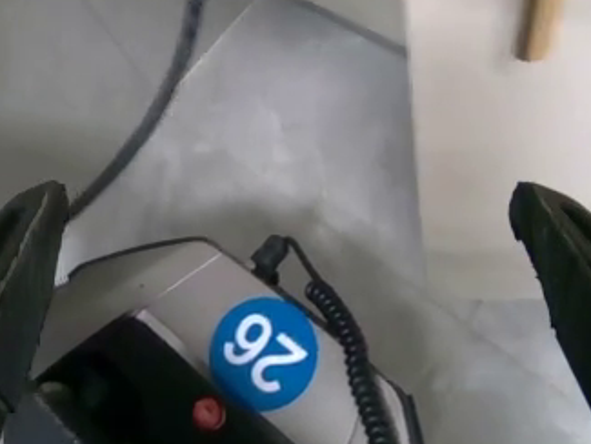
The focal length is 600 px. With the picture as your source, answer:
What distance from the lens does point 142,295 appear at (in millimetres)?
624

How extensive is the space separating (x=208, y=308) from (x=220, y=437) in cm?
12.8

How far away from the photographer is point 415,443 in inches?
22.25

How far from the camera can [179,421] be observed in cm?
55.7

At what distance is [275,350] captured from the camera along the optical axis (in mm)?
588

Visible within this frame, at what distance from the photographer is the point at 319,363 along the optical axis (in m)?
0.585

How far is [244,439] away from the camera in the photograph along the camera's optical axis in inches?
21.60

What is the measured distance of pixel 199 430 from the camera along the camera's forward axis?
21.74 inches

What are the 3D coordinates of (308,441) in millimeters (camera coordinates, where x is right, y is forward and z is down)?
(11, 557, 204)

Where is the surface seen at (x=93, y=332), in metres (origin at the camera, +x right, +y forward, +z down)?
(-0.213, 0.611, 0.116)

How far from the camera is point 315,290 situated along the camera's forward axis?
0.614 meters

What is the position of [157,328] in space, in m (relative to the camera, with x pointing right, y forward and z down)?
(-0.143, 0.604, 0.110)

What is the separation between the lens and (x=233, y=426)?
0.554 m
